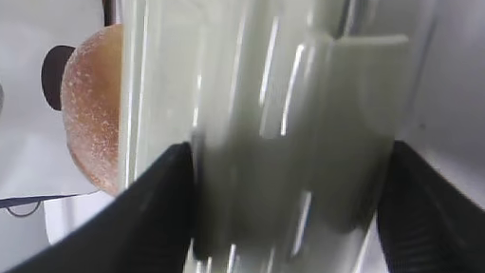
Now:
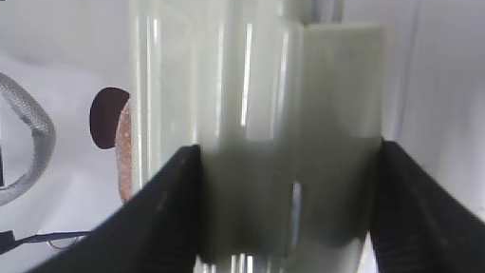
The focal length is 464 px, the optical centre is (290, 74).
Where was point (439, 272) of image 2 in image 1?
on the gripper
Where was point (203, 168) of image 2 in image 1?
on the gripper
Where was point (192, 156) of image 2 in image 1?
on the gripper
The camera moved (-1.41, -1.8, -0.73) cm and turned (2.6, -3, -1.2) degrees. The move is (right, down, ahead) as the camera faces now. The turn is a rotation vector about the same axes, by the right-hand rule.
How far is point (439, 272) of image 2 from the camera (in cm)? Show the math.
In image 1: it moves with the camera, so can't triangulate
Depth ≈ 7.0 cm
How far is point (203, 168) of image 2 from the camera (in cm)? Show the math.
In image 1: it moves with the camera, so can't triangulate
Depth ≈ 10.8 cm
